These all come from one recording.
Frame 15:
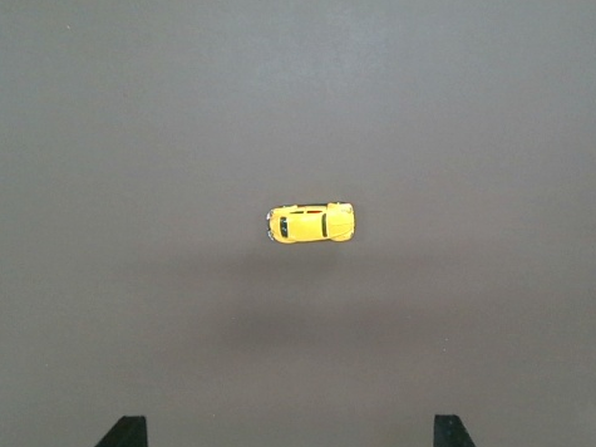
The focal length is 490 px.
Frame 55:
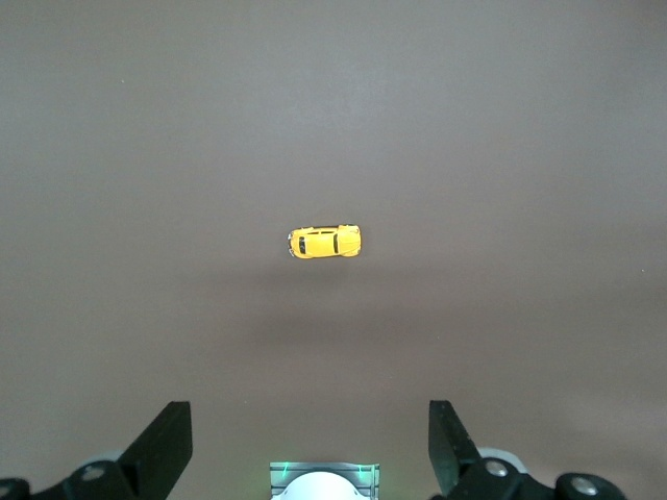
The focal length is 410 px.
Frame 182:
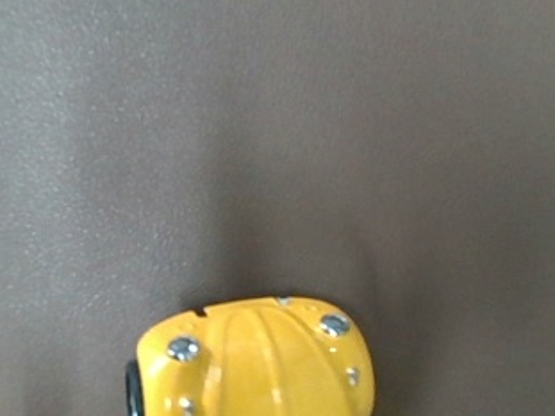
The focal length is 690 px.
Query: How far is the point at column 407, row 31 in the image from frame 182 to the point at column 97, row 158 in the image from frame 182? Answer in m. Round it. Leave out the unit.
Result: 0.07
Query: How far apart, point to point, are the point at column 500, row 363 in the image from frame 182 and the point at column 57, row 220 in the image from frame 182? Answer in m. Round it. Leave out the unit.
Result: 0.10
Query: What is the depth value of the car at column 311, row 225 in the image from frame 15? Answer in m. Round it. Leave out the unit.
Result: 0.60
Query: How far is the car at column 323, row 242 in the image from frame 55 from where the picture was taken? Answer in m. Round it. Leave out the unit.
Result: 0.60
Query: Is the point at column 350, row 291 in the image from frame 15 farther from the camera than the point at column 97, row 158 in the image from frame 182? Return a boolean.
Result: True
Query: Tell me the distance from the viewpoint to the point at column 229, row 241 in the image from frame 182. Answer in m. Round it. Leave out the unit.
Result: 0.15
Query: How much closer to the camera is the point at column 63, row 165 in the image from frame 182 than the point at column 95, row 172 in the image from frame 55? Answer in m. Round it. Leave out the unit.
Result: 0.46
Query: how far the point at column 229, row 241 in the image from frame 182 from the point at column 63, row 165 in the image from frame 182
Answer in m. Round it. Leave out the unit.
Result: 0.04
